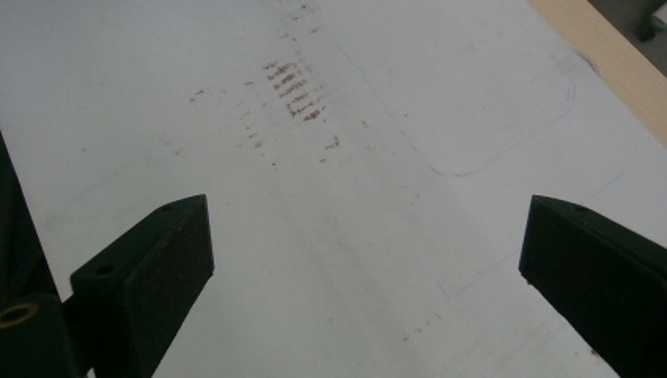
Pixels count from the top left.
[INFO] the stained mat at [331, 205] / point [645, 318] distance: 0.228 m
[INFO] point [452, 84] / point [173, 196] distance: 0.269 m
[INFO] point [241, 268] / point [27, 109] distance: 0.240 m
[INFO] point [282, 210] / point [538, 49] distance: 0.300 m
[INFO] more distant of point [645, 318] / the stained mat at [331, 205]: the stained mat at [331, 205]
[INFO] front-most of point [452, 84], point [173, 196]: point [173, 196]
[INFO] estimated depth of point [538, 49]: 0.341 m
